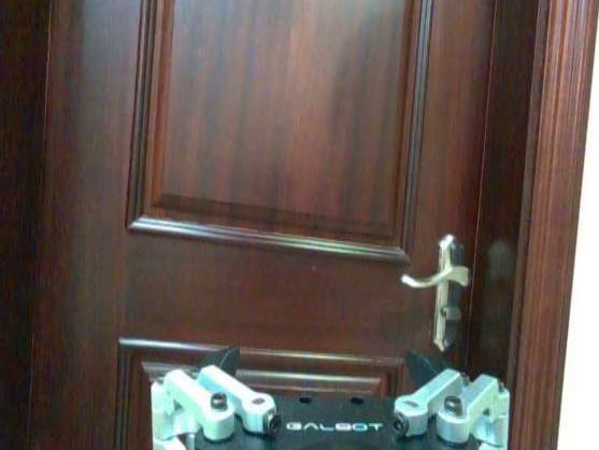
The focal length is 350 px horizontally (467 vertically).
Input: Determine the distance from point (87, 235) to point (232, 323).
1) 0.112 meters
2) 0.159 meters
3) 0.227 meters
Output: 3
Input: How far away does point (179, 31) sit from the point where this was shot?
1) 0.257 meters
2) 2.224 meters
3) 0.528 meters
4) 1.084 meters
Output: 3
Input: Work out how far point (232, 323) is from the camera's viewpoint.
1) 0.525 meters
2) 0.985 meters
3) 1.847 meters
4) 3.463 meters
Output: 1
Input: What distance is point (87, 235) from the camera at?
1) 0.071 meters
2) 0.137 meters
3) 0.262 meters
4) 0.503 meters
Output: 4
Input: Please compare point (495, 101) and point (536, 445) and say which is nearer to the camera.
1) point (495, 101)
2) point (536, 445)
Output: 2
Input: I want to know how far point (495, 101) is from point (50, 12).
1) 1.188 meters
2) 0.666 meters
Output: 2
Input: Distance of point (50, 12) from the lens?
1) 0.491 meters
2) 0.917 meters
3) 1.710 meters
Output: 1
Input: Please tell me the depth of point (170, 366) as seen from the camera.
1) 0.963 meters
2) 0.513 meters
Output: 2
